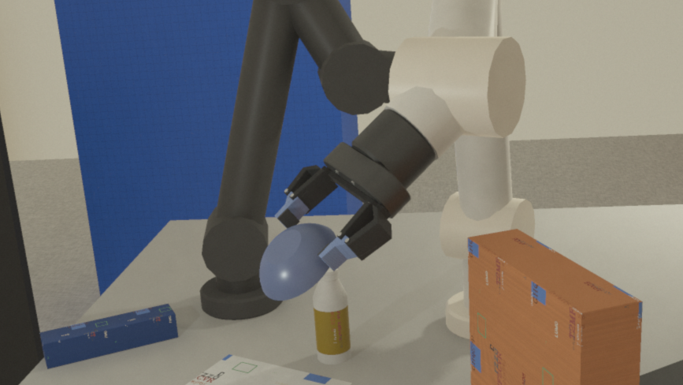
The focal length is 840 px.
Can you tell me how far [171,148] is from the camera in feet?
9.096

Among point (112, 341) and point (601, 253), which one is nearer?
point (112, 341)

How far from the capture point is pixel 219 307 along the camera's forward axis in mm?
1352

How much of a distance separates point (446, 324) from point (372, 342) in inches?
4.76

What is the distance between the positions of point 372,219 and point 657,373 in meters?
0.514

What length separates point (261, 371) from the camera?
118.4 centimetres

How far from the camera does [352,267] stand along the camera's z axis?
1545 millimetres

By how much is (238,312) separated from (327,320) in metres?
0.230

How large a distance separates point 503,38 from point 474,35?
55 millimetres

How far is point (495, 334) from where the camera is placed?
785 mm

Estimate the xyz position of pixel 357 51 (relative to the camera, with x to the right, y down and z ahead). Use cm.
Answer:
(2.3, -20.4, 122.1)

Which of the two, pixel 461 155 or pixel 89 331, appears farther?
pixel 89 331

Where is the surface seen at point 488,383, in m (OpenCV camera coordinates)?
(0.142, 0.185, 0.816)

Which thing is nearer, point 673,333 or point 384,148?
point 384,148

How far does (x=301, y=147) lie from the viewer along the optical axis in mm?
2729

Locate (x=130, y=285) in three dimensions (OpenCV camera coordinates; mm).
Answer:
(-385, 169, 1533)

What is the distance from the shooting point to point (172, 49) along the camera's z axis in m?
2.678

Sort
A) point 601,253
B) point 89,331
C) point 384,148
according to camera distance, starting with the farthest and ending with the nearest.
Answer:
point 601,253
point 89,331
point 384,148

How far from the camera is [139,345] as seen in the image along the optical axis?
1282 mm

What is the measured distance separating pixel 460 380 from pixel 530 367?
1.345ft

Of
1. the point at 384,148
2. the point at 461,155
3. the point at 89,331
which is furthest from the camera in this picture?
the point at 89,331

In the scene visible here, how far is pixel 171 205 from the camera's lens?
9.283 ft

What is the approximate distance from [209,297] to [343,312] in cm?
28.9
